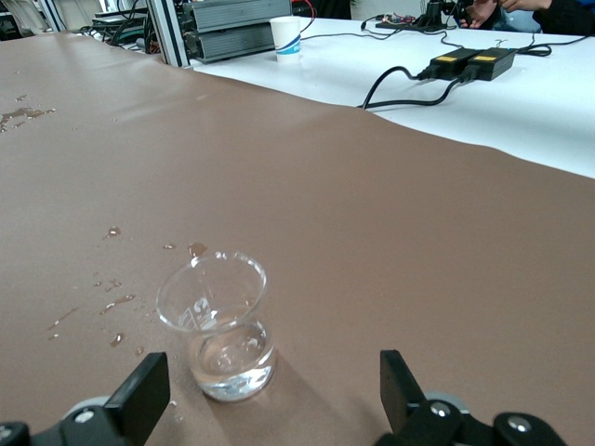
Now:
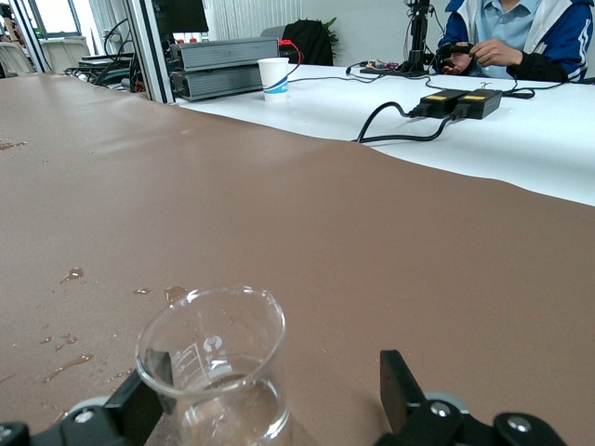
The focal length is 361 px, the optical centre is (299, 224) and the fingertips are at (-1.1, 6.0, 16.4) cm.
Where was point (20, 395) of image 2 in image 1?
[85, 322]
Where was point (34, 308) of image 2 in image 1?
[85, 259]
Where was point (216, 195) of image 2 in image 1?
[230, 162]
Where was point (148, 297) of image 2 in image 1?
[174, 252]
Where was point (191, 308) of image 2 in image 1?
[199, 269]
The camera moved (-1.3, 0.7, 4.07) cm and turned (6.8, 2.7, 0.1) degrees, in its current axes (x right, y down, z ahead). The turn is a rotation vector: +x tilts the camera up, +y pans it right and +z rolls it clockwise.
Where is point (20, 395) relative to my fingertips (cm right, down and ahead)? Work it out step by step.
Same point in image 1: (85, 322)
Lens distortion: small
Without the rotation = (85, 322) rotated by (-6.8, -2.7, -0.1) degrees = (52, 374)
Disparity in x = 52 − 20 = 32 px
Pixels from centre = 52 − 299 = -247 px
Depth = (focal length × move right − pixels from centre × move ahead) ÷ disparity = (361 × (-1.3) − (-247) × 4.07) ÷ 32 = (-469.3 − (-1005.29)) ÷ 32 = 535.99 ÷ 32 = 16.7 cm
Right of the camera ≈ -13.0 cm
Down from the camera ≈ 8.0 cm
From the fingertips = (right, down, depth) − fingertips = (-13.0, 8.0, 16.7) − (-1.1, 6.0, 16.4) = (-11.9, 2.0, 0.3) cm
If I closed now, would that point be between the fingertips? no
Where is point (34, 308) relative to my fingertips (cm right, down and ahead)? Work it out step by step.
Same point in image 1: (85, 259)
Lens distortion: small
Without the rotation = (85, 259) rotated by (-6.8, -2.7, -0.1) degrees = (57, 305)
Disparity in x = 57 − 34 = 23 px
Pixels from centre = 57 − 299 = -242 px
Depth = (focal length × move right − pixels from centre × move ahead) ÷ disparity = (361 × (-1.3) − (-242) × 4.07) ÷ 23 = (-469.3 − (-984.94)) ÷ 23 = 515.64 ÷ 23 = 22.4 cm
Right of the camera ≈ -16.7 cm
Down from the camera ≈ 5.3 cm
From the fingertips = (right, down, depth) − fingertips = (-16.7, 5.3, 22.4) − (-1.1, 6.0, 16.4) = (-15.6, -0.7, 6.0) cm
If I closed now, would that point be between the fingertips? no
